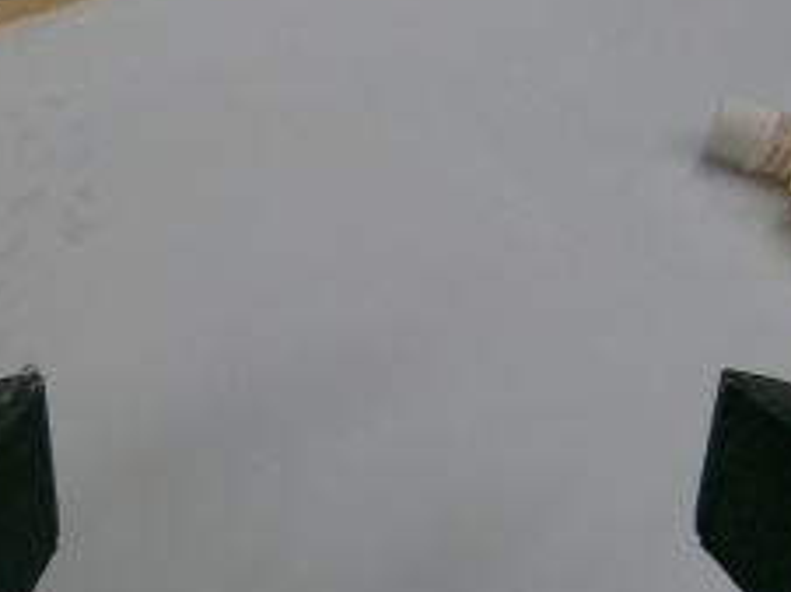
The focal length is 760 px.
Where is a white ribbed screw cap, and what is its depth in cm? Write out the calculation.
Pixel: (743, 127)
Opposite edges: (732, 162), (752, 102)
Apparent size = sqrt((752 - 732)^2 + (162 - 102)^2) = 63 px
Physical size ≈ 1.9 cm
Distance from the camera = focal length * physical size / apparent size = 760 * 1.9 / 63 = 22.9 cm
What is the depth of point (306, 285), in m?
0.23
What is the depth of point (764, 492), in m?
0.09
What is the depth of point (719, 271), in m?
0.22
